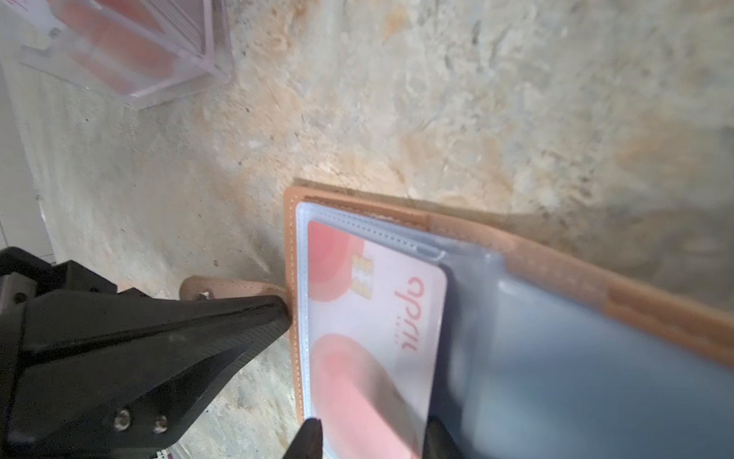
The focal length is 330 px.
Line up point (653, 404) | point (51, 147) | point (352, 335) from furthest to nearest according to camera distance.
point (51, 147) → point (352, 335) → point (653, 404)

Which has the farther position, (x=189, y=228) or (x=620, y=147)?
(x=189, y=228)

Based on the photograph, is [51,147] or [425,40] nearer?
[425,40]

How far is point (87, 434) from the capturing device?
0.356 feet

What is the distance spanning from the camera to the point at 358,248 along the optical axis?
9.9cm

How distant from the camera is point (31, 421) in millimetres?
97

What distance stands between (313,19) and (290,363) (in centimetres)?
12.6

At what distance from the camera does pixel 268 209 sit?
135 millimetres

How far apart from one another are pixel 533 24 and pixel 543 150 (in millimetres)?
23

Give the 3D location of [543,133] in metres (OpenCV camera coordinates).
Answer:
(0.037, -0.018, 0.069)

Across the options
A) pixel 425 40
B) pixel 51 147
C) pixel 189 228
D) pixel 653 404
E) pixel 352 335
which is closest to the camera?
pixel 653 404

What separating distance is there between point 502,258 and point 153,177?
20.7cm

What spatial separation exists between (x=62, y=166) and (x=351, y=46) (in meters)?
0.391

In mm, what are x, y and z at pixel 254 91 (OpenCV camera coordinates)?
(-42, -47, 125)

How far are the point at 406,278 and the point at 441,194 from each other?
22mm

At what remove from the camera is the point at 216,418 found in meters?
0.222

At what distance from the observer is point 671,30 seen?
5.5cm

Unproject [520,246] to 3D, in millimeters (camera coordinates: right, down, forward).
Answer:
(35, 4, 76)

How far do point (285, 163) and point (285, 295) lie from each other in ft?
0.167

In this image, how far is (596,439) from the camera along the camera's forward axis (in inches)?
2.60

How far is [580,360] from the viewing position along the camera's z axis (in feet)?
0.216

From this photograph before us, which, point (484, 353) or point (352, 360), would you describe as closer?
point (484, 353)

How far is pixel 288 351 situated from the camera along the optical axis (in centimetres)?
14.8
